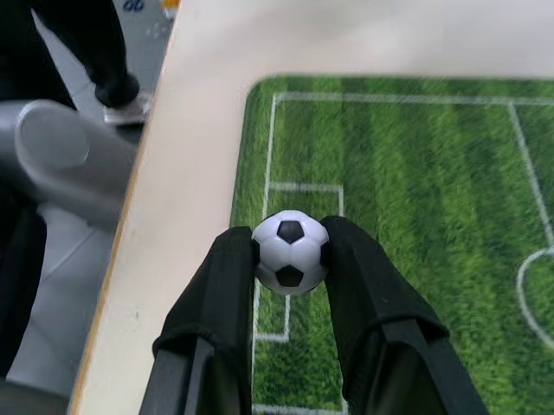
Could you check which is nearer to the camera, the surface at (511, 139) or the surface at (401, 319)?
the surface at (401, 319)

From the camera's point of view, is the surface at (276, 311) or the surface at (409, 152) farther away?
the surface at (409, 152)

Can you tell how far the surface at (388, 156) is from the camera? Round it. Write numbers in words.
fifteen centimetres

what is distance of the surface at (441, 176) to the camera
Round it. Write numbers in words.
fourteen centimetres

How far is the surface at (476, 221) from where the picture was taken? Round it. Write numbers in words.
thirteen centimetres

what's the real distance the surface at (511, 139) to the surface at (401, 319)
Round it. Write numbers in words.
thirteen centimetres

